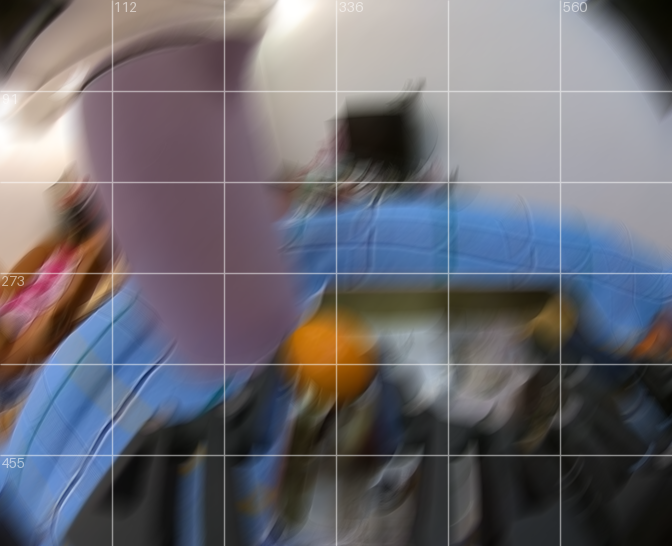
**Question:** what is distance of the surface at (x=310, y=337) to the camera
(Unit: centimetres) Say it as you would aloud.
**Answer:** Ten centimetres

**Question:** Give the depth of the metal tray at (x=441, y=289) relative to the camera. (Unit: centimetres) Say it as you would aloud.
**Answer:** Seventeen centimetres

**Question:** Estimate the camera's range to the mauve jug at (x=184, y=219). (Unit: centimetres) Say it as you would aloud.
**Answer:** Eleven centimetres

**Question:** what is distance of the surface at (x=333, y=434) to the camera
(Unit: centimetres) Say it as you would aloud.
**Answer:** Ten centimetres

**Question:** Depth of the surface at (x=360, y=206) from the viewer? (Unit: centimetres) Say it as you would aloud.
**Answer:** Twenty-six centimetres

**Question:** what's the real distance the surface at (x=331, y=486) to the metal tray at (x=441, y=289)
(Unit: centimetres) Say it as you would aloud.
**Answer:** Fourteen centimetres

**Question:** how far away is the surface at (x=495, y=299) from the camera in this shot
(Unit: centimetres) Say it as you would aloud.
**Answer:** Seventeen centimetres

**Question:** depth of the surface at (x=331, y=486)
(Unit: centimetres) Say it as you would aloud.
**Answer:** Eleven centimetres

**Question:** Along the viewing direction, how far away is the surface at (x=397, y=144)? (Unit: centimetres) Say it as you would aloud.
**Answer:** One hundred forty-two centimetres

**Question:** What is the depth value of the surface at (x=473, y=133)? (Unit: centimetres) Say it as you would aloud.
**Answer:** One hundred six centimetres

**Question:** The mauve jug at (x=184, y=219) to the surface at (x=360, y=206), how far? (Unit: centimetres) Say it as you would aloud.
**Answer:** Nineteen centimetres

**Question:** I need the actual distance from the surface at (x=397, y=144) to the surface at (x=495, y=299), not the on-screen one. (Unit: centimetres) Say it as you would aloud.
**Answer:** One hundred sixty centimetres

